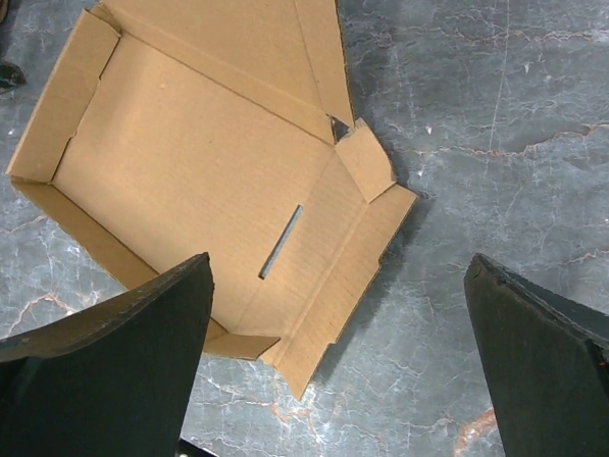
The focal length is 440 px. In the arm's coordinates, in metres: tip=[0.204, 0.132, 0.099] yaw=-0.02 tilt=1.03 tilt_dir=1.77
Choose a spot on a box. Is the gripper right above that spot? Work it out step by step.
Box: pixel (181, 160)
Going straight down, the gripper lands at: (399, 262)
Offset right in the picture ≈ -0.145 m
Offset up in the picture ≈ 0.066 m
Picture right, in the arm's axes = (cos(yaw), sin(yaw)) = (cos(-0.02), sin(-0.02)) = (1.000, -0.020)
Picture up, in the arm's axes = (-sin(yaw), cos(yaw)) = (0.020, 1.000)
Move = offset right × picture right + offset up × picture up = -0.145 × (1.000, -0.020) + 0.066 × (0.020, 1.000) = (-0.144, 0.069) m
Target = tip + move = (0.204, 0.132) + (-0.144, 0.069) = (0.060, 0.201) m
Distance to move = √((-0.144)² + 0.069²) = 0.160 m
Lined up (within 0.02 m)? 0.160 ≥ 0.02, so no
